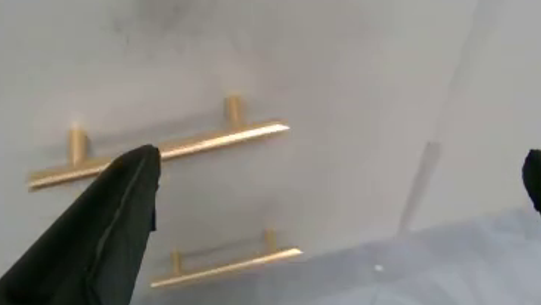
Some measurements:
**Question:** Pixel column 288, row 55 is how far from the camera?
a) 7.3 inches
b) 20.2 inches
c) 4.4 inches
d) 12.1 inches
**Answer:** d

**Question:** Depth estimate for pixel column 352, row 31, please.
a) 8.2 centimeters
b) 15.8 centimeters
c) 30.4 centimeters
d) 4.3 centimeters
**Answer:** c

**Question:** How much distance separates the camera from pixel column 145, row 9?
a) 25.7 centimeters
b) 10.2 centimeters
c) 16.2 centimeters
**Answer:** a

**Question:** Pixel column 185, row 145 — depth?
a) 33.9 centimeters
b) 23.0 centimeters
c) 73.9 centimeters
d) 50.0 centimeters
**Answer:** a

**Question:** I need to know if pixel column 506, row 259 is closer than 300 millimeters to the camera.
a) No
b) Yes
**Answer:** a

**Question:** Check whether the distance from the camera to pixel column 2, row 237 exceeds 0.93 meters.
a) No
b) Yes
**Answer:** a

